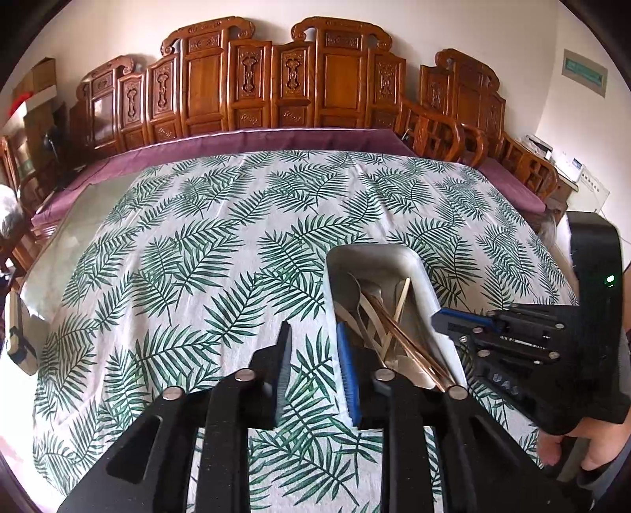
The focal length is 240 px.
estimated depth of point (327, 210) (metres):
0.427
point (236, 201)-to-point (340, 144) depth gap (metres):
0.501
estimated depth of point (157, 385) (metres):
0.212
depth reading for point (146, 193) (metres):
0.457
